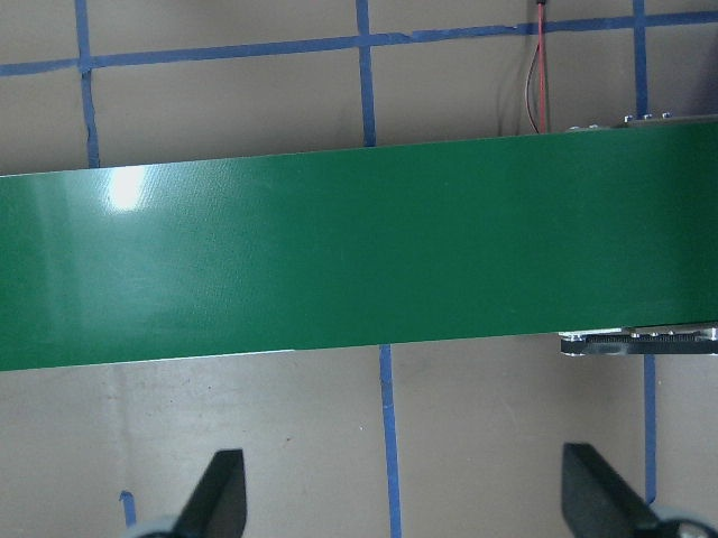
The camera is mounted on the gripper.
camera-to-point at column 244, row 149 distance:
45.4 cm
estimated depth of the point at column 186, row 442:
47.9 cm
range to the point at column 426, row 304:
39.3 cm
